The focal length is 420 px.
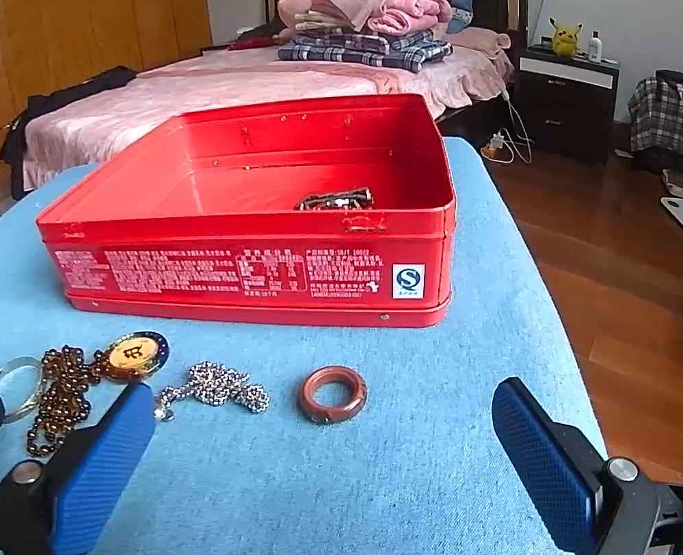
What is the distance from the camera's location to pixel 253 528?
0.135m

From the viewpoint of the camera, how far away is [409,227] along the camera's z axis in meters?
0.181

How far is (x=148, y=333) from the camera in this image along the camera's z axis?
8.56 inches

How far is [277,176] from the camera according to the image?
38.8 centimetres

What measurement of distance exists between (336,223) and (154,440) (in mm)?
128

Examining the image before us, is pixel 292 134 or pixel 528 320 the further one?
pixel 292 134

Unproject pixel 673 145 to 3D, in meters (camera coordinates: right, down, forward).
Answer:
(1.557, -0.590, 1.434)

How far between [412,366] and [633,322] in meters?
0.987

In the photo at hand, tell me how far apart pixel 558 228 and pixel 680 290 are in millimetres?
469

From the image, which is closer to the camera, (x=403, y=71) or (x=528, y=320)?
(x=528, y=320)

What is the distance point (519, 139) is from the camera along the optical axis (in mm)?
1837

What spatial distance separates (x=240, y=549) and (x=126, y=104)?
4.349ft

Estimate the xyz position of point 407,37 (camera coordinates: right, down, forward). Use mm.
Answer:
(226, -791, 1223)

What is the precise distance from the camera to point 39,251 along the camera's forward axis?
0.315m

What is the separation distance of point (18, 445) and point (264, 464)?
13.5 centimetres

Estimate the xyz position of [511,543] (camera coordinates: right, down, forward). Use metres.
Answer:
(0.062, 0.096, 0.120)

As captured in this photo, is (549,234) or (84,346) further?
(549,234)

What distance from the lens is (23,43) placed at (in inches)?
79.72

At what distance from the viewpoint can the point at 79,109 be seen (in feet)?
4.050

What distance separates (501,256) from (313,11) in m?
1.460

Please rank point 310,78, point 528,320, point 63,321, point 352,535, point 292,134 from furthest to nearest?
point 310,78
point 292,134
point 63,321
point 528,320
point 352,535

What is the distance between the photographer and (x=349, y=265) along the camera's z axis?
0.644 feet

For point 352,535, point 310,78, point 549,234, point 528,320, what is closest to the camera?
point 352,535
